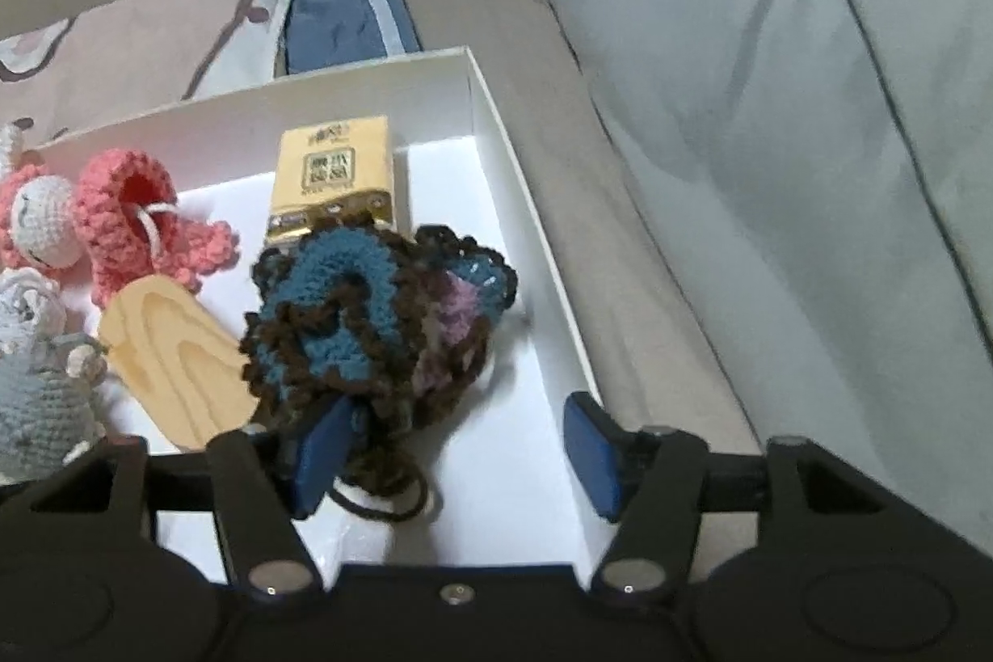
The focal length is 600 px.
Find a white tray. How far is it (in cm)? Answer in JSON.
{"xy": [510, 502], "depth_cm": 18.0}
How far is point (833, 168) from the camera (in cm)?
19.0
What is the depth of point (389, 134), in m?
0.261
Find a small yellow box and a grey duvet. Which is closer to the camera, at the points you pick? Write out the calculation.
Small yellow box: pixel (334, 170), depth: about 24.3 cm
Grey duvet: pixel (833, 35), depth: about 20.1 cm
Compare the depths: 20.1 < 24.3
Closer: grey duvet
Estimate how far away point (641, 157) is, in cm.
27.9
